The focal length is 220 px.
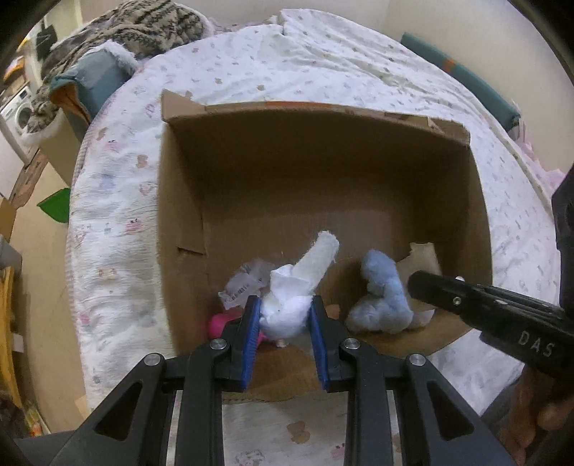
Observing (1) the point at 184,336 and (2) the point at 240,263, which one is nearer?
(1) the point at 184,336

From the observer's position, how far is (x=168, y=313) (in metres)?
0.11

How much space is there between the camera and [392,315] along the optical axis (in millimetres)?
166

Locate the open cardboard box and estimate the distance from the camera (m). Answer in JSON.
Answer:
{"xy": [287, 136], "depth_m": 0.157}

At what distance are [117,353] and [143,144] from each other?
300mm

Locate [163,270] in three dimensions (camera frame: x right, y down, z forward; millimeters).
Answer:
(-65, 14, 107)

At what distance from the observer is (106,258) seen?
0.20 m

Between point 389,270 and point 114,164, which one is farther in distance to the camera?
point 114,164

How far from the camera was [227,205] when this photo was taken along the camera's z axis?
0.710 ft

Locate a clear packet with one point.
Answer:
(244, 283)

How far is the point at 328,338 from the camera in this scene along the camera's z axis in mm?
84

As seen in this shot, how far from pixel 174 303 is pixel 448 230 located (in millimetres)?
282

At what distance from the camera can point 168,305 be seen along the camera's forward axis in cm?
10.6

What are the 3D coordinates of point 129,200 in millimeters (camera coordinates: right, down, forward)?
(-202, -57, 234)

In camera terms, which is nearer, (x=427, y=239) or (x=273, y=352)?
(x=273, y=352)

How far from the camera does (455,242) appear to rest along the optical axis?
201mm

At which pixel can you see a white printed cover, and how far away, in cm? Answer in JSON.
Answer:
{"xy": [118, 201], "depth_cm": 22.9}

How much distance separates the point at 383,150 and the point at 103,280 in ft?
1.09

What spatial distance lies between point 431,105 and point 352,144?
2.138ft

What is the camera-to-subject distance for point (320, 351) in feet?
0.26

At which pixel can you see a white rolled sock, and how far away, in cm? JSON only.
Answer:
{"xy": [298, 287], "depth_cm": 11.5}
